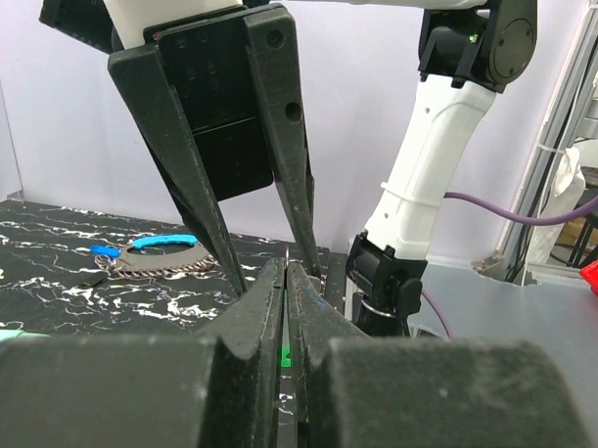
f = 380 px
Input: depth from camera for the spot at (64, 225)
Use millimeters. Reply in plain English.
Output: Looks like 726mm.
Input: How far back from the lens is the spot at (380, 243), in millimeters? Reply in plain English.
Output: Looks like 441mm.
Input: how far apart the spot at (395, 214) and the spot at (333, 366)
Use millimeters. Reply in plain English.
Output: roughly 404mm
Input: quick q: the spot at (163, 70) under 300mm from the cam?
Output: yep
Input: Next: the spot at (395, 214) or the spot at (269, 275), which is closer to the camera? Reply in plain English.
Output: The spot at (269, 275) is the nearer one.
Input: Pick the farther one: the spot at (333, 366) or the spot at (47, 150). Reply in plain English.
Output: That's the spot at (47, 150).
